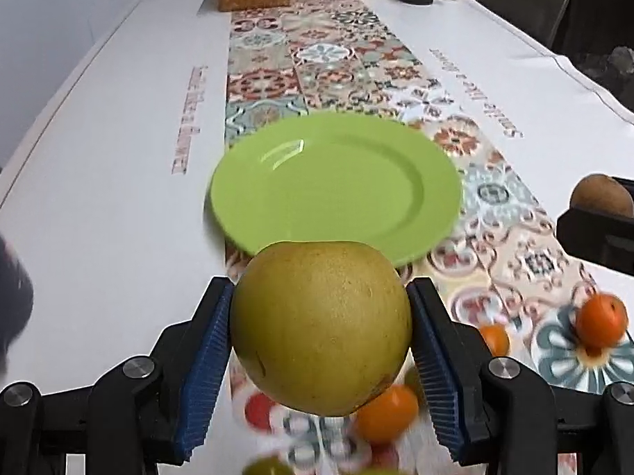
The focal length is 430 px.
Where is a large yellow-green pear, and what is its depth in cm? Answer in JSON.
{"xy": [322, 325], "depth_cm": 8.8}
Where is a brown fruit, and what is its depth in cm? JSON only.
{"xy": [601, 197], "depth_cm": 12.9}
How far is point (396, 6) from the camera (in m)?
0.865
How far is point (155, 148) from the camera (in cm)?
44.5
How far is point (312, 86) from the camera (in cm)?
55.0
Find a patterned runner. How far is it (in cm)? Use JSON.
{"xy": [326, 62], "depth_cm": 61.3}
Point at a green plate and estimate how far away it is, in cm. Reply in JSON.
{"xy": [336, 186], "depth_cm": 38.1}
